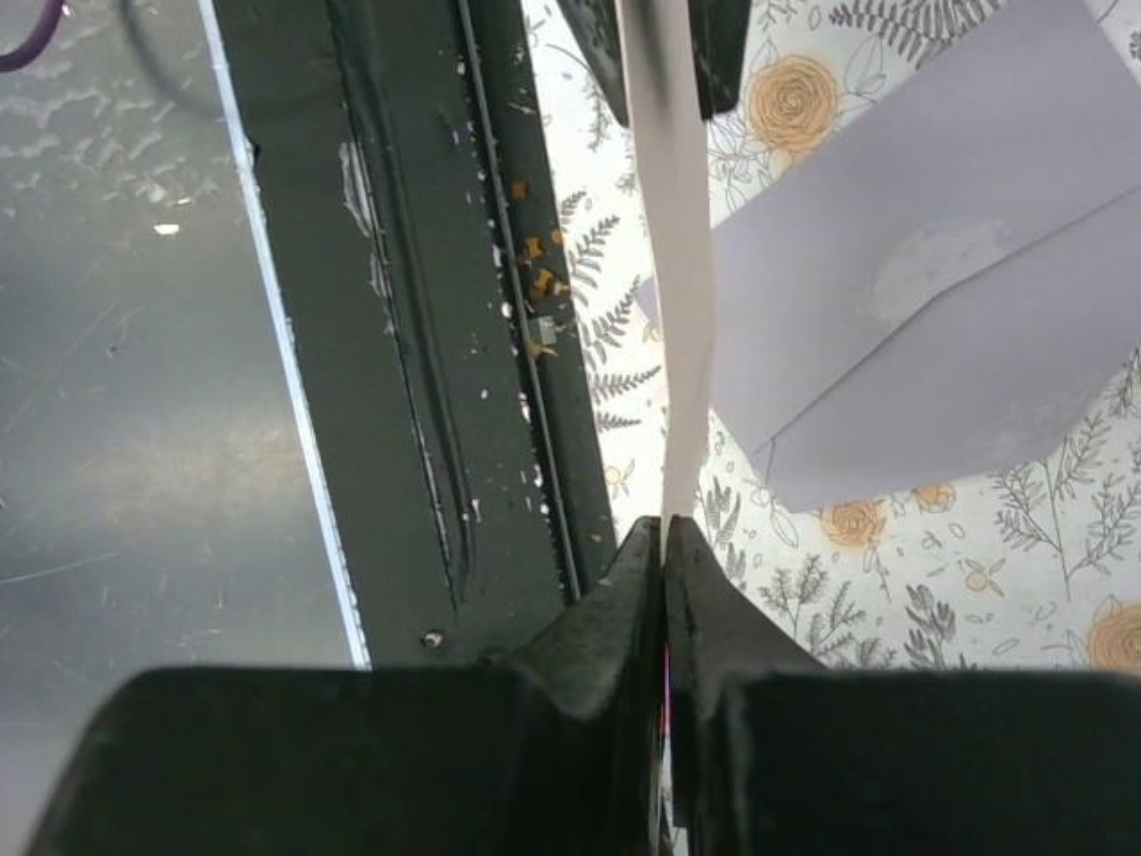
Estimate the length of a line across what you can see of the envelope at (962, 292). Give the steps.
Real size ~ 16.4 cm
Edges: (840, 133), (1068, 430)
Size in pixels = sqrt((1068 - 840)**2 + (430 - 133)**2) = 374 px
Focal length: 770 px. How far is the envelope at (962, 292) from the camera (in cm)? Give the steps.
Depth = focal length * real size / size in pixels = 770 * 16.4 / 374 = 33.8 cm
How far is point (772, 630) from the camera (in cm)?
9.0
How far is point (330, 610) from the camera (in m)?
0.420
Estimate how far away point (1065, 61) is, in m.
0.314
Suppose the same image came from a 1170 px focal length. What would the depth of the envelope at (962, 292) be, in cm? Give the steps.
Depth = focal length * real size / size in pixels = 1170 * 16.4 / 374 = 51.3 cm
